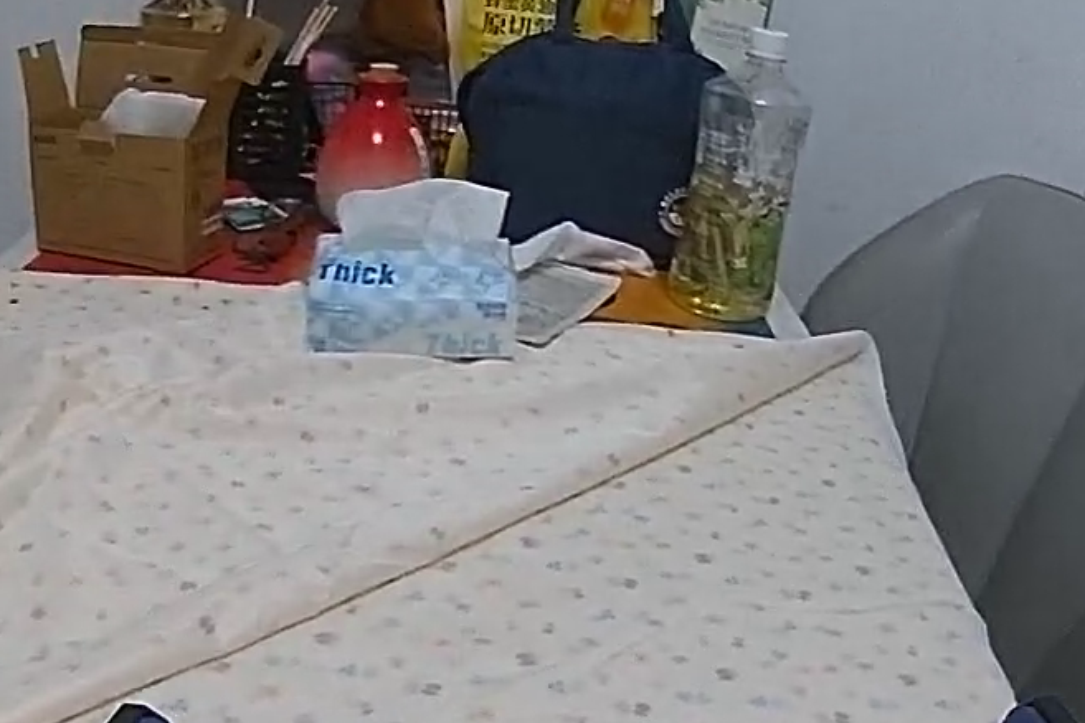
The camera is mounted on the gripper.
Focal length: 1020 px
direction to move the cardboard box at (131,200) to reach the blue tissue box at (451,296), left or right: right
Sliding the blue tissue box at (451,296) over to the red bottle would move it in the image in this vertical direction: up.
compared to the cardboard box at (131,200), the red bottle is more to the right in this shot.
